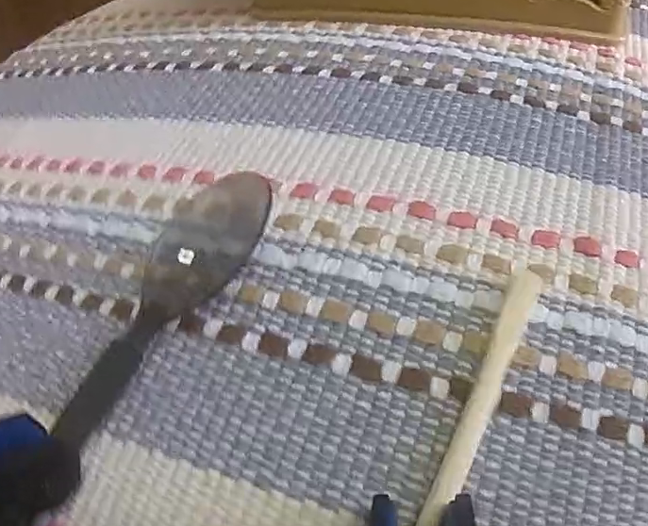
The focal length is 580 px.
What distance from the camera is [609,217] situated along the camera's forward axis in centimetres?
16.9

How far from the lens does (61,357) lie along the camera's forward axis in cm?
16.4

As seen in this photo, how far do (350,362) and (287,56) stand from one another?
158 mm

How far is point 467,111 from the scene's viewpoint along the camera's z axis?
0.209 meters

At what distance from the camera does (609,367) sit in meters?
0.136

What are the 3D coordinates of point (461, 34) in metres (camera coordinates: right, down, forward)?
(0.058, -0.108, 0.249)

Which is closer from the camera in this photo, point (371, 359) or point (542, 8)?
point (371, 359)

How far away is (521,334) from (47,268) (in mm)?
157

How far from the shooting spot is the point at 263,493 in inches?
5.10

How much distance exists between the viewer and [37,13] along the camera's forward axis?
0.439m

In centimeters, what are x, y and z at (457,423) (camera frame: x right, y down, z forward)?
(3.2, 3.9, 13.3)

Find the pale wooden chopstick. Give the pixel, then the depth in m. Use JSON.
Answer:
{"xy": [483, 388], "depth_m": 0.136}

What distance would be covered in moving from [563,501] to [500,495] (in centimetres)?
1.5

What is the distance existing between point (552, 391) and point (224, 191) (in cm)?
12.3

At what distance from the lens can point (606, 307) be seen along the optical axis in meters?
0.148

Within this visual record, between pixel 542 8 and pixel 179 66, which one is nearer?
pixel 542 8

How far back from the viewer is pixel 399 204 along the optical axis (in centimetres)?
18.2

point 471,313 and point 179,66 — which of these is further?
point 179,66
